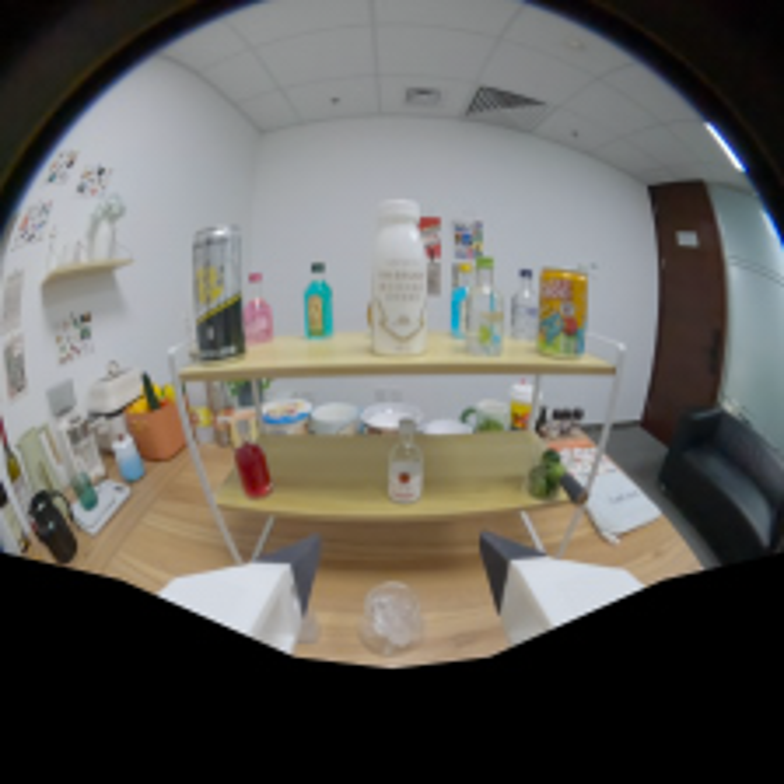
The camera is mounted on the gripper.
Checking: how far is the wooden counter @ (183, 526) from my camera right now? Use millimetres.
Approximately 453 millimetres.

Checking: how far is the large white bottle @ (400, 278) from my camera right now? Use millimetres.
Approximately 256 millimetres.

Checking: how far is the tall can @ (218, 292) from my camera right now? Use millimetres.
Approximately 254 millimetres.

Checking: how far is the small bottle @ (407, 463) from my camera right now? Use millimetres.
Approximately 319 millimetres.

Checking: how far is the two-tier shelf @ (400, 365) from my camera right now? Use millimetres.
Approximately 265 millimetres.

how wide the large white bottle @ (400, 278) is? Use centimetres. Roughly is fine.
5 centimetres or so.

